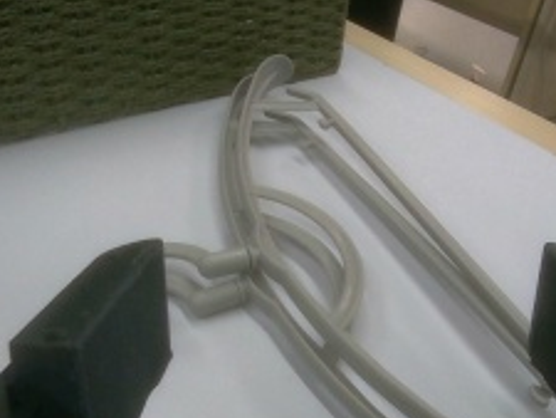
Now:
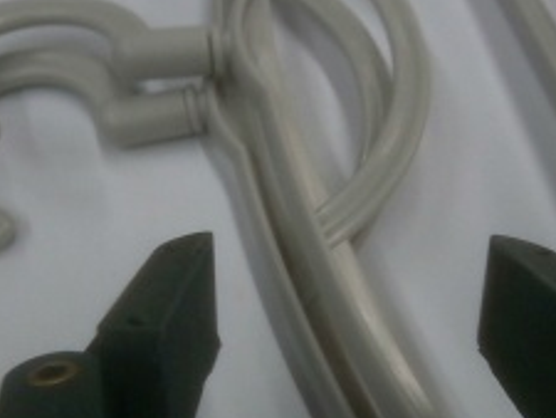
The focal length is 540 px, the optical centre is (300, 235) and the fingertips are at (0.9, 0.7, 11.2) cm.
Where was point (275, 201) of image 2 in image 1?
[298, 327]
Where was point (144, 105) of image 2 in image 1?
[215, 290]
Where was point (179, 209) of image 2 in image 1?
[241, 344]
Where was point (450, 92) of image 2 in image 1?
[374, 274]
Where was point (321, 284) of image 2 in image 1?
[340, 352]
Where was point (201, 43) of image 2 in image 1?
[244, 254]
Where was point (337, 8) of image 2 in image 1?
[304, 234]
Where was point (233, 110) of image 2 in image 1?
[262, 286]
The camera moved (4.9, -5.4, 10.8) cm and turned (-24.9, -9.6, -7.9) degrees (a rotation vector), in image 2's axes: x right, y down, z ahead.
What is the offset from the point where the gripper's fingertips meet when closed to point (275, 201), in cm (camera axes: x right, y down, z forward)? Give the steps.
Same point in image 1: (298, 327)
Lens distortion: small
With the camera's turn undone = (298, 327) rotated by (24.9, 9.6, 7.9) degrees = (395, 93)
Disparity in x = 395 - 275 = 120 px
Pixels from centre = 395 - 300 = 95 px
Depth = (focal length · move right - pixels from centre · move ahead) / disparity = (540 · 4.9 - 95 · 10.8) / 120 = (2646 - 1026) / 120 = 1620 / 120 = 13.5 cm
Right of the camera = (x - centre x) · depth / focal length = (275 - 300) · 13.5 / 540 = -0.6 cm
Down from the camera = (y - centre y) · depth / focal length = (201 - 235) · 13.5 / 540 = -0.8 cm
From the fingertips = (right, down, depth) - fingertips = (-0.6, -0.8, 13.5) - (0.9, 0.7, 11.2) = (-1.5, -1.5, 2.3) cm
Would the fingertips close on that exact spot? no
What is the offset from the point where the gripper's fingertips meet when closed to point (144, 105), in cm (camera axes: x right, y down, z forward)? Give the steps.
Same point in image 1: (215, 290)
Lens distortion: small
With the camera's turn undone = (215, 290) rotated by (24.9, 9.6, 7.9) degrees = (315, 43)
Disparity in x = 315 - 144 = 171 px
Pixels from centre = 315 - 300 = 15 px
Depth = (focal length · move right - pixels from centre · move ahead) / disparity = (540 · 4.9 - 15 · 10.8) / 171 = (2646 - 162) / 171 = 2484 / 171 = 14.5 cm
Right of the camera = (x - centre x) · depth / focal length = (144 - 300) · 14.5 / 540 = -4.2 cm
Down from the camera = (y - centre y) · depth / focal length = (105 - 235) · 14.5 / 540 = -3.5 cm
From the fingertips = (right, down, depth) - fingertips = (-4.2, -3.5, 14.5) - (0.9, 0.7, 11.2) = (-5.1, -4.2, 3.3) cm
Would the fingertips close on that exact spot? no
